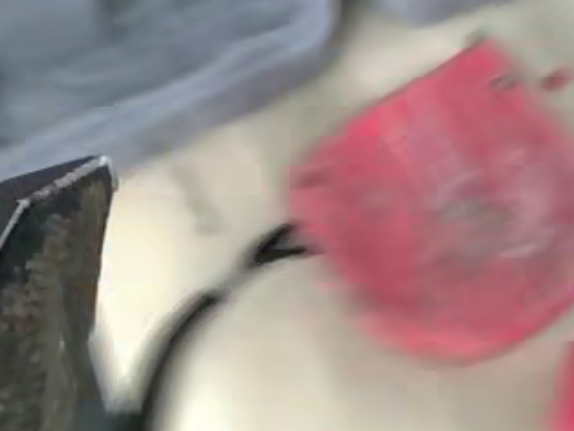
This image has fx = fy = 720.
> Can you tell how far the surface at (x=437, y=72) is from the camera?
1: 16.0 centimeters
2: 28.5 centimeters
1: 16.0 centimeters
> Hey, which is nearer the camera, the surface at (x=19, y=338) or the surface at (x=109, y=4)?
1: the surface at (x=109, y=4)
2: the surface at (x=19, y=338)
2: the surface at (x=19, y=338)
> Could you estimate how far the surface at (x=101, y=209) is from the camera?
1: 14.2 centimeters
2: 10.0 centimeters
2: 10.0 centimeters
